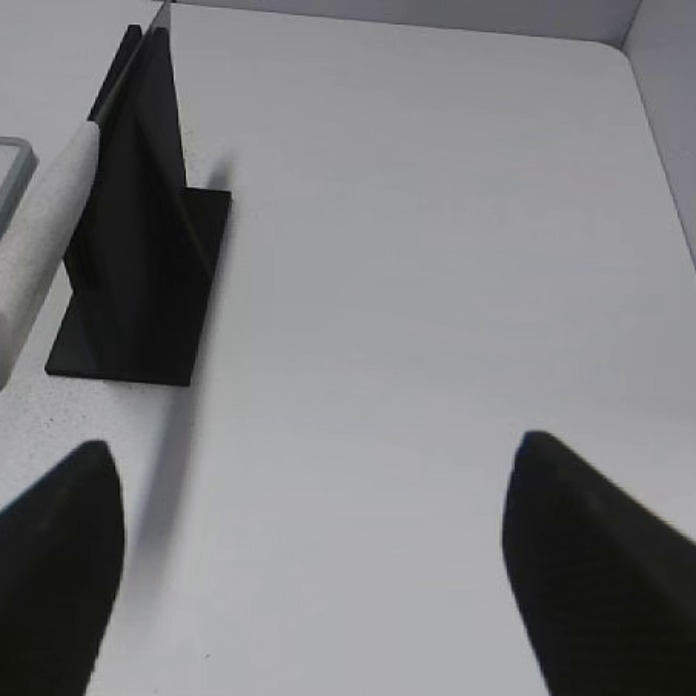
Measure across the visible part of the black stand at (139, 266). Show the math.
Real size ≈ 17.5 cm
Edge pixels: (117, 380), (175, 87)
Apparent size = √((175 - 117)² + (380 - 87)²) = 299 px
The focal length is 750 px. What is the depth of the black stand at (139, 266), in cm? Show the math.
Depth = focal length × real size / apparent size = 750 × 17.5 / 299 = 43.9 cm
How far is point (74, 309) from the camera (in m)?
0.437
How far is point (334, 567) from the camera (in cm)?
35.7
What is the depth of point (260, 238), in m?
0.484
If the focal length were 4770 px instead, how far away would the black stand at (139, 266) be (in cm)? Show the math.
Depth = focal length × real size / apparent size = 4770 × 17.5 / 299 = 279.2 cm
